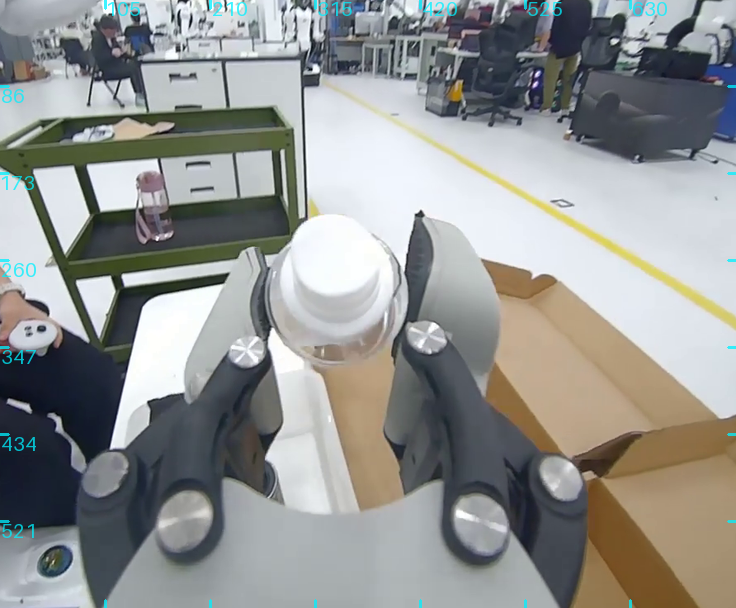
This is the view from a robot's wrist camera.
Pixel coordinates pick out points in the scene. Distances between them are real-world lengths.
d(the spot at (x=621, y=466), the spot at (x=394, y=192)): 2.1 metres.
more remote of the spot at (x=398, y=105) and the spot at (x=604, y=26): The spot at (x=398, y=105).
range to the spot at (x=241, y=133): 0.9 metres.
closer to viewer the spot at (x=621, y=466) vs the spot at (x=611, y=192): The spot at (x=621, y=466).
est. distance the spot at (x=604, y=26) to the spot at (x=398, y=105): 2.0 metres.
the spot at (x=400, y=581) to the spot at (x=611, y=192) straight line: 2.8 metres.
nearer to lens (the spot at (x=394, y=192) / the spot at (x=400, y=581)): The spot at (x=400, y=581).
